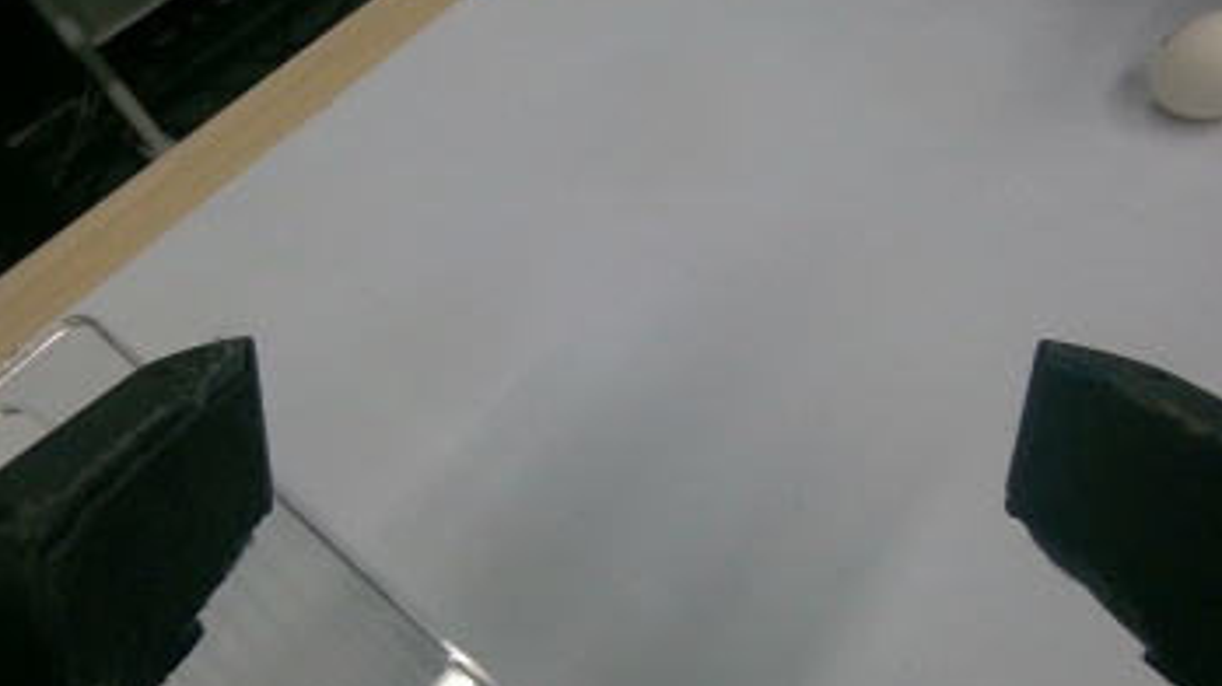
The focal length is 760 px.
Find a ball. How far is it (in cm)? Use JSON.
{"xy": [1216, 64], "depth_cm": 28.3}
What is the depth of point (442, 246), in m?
0.351
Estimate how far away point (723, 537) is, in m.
0.248
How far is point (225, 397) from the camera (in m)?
0.075
